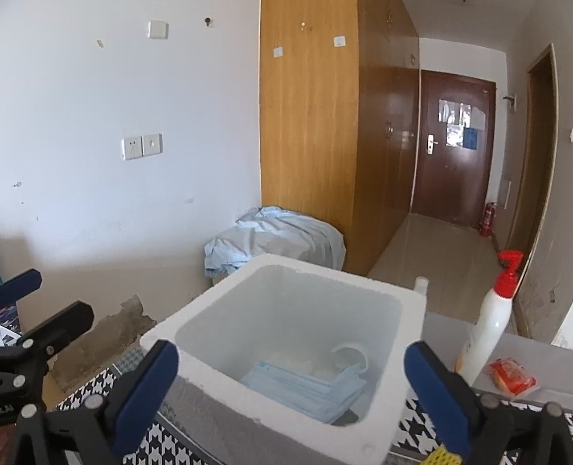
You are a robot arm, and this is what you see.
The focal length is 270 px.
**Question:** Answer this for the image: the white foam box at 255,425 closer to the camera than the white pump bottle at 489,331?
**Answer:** Yes

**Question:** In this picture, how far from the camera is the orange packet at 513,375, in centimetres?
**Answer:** 24.3

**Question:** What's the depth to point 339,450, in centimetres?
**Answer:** 9.6

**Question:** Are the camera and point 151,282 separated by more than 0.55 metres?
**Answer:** Yes

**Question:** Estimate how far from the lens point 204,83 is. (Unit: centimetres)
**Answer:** 110.5

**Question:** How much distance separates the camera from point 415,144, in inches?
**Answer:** 118.3

